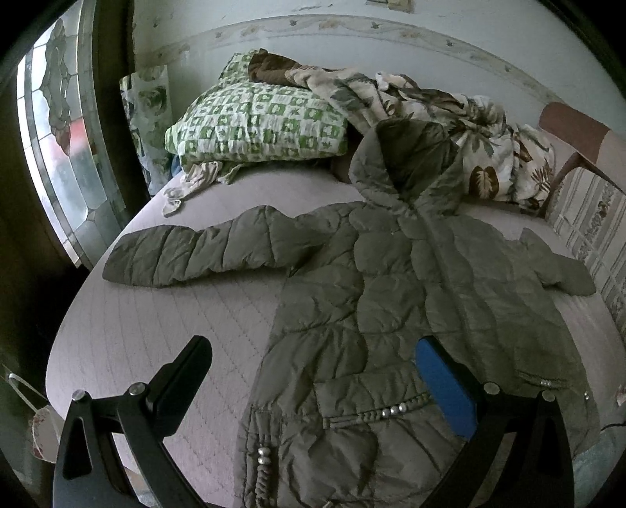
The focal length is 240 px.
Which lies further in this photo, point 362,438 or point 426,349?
point 362,438

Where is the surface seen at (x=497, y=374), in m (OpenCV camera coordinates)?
(0.223, 0.128, 0.204)

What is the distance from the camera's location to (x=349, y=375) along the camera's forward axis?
0.710 ft

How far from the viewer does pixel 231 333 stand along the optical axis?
0.287 metres

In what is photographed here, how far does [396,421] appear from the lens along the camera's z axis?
18.7cm

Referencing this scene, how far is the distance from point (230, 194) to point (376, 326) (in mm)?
476

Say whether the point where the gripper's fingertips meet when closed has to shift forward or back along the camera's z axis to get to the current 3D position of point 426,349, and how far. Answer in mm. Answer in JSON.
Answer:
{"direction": "back", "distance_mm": 39}

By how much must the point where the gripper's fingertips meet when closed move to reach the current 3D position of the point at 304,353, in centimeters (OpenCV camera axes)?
(-0.7, 5.0, 9.9)

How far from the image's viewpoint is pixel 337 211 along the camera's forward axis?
17.75 inches

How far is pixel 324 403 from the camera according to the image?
0.197 m

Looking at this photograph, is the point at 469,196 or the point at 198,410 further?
the point at 469,196

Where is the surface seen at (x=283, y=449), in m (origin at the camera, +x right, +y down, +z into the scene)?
(-0.026, 0.160, 0.166)

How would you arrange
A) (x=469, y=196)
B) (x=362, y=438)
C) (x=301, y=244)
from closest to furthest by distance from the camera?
1. (x=362, y=438)
2. (x=301, y=244)
3. (x=469, y=196)

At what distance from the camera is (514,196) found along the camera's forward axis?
545 millimetres

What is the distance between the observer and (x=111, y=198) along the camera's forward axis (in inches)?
27.02

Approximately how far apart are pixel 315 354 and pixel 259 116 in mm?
560

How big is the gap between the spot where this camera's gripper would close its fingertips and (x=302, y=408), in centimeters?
11.4

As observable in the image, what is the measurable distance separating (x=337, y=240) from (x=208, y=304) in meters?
0.209

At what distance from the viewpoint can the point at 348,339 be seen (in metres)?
0.248

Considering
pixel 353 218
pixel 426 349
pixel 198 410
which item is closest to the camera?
pixel 426 349

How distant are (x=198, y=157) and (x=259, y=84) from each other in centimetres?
28.1

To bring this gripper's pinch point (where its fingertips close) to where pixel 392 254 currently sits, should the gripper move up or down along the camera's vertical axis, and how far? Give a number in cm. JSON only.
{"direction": "up", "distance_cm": 5.6}

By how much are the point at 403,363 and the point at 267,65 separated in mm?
826

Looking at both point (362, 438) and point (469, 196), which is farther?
point (469, 196)

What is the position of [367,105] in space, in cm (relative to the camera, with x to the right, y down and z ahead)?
(15.6, -45.7, 55.1)

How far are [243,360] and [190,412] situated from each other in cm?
9.2

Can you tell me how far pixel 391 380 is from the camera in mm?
213
